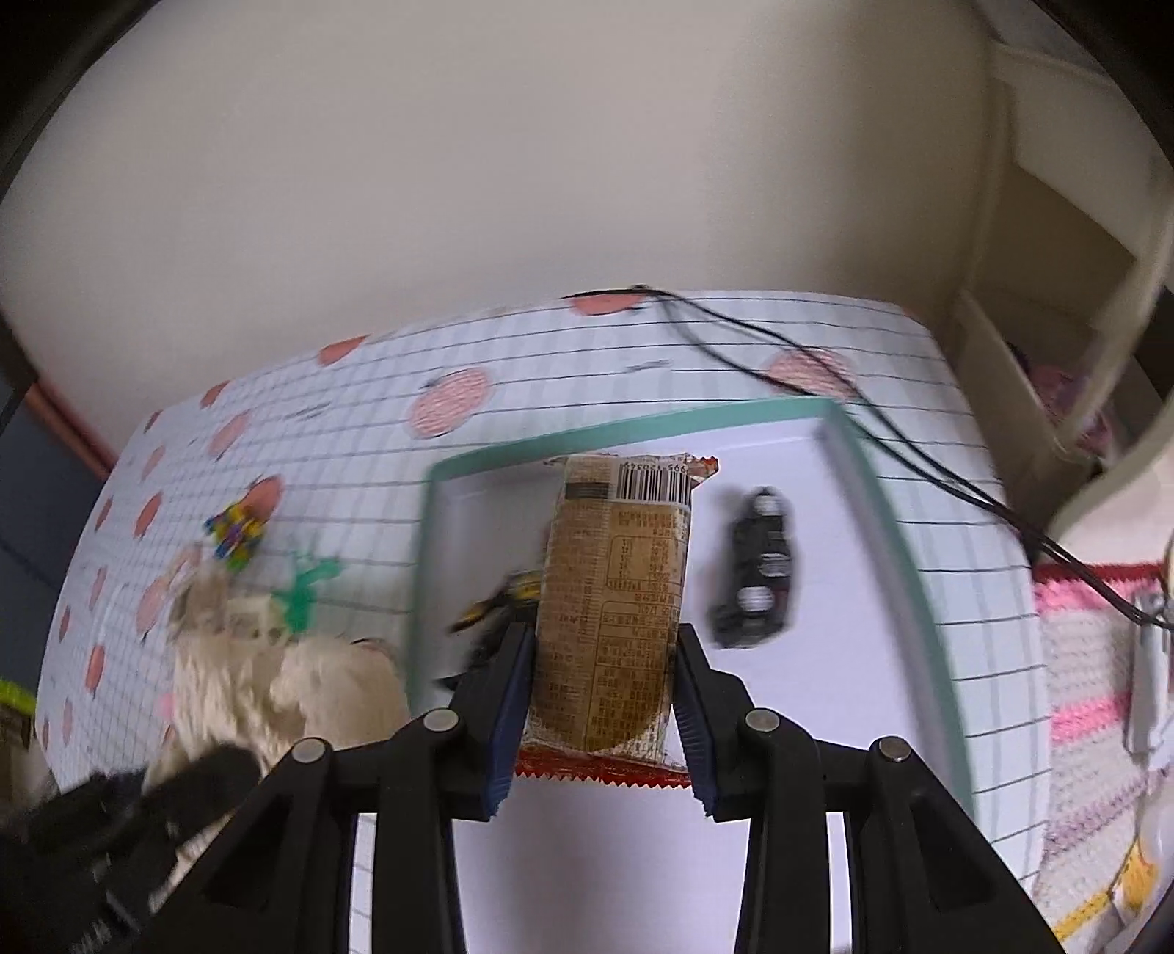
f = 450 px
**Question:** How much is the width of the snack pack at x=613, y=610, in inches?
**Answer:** 1.4 in.

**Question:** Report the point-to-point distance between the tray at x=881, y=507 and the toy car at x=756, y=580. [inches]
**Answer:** 3.1 in.

